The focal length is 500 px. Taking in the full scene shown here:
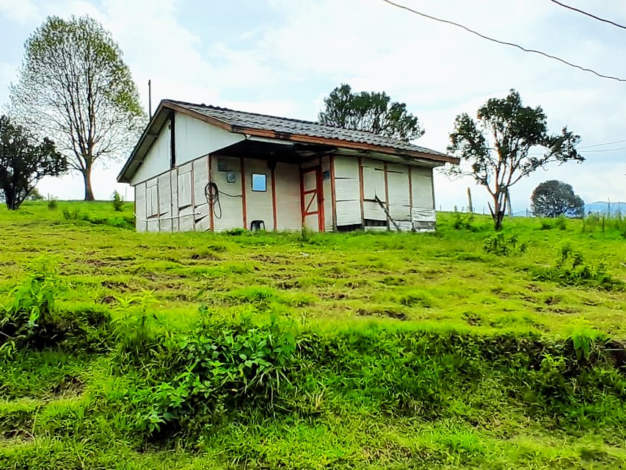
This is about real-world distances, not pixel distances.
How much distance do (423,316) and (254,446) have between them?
2654 mm

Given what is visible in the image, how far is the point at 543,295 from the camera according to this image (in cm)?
677

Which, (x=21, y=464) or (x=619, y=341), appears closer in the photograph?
(x=21, y=464)

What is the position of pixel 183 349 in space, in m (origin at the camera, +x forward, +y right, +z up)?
(3.74, -0.98, -0.86)

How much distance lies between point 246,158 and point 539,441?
1235cm

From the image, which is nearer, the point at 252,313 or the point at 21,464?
the point at 21,464

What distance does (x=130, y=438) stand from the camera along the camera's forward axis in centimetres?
315

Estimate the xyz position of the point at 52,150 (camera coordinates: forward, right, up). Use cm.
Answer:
(2205, -1178, 382)

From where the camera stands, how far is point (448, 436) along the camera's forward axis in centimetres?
345

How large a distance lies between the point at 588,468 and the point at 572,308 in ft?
10.6

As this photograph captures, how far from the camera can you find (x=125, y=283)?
20.4 ft

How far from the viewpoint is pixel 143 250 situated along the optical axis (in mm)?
9424

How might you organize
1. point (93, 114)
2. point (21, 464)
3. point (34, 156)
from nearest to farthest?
point (21, 464) < point (34, 156) < point (93, 114)

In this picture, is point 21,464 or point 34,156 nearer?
point 21,464

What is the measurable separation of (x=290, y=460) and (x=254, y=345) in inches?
38.1

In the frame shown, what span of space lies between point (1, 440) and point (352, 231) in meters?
12.2

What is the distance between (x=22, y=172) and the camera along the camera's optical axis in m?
20.9

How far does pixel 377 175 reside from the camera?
51.7 feet

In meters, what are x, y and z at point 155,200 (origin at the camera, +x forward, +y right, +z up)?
(16.98, -5.42, 1.18)

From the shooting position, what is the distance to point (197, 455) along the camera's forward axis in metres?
3.09

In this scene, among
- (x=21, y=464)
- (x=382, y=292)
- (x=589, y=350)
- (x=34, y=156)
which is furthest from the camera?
(x=34, y=156)

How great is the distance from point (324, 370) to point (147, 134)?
15.1 metres

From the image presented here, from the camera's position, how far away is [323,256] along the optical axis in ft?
31.0
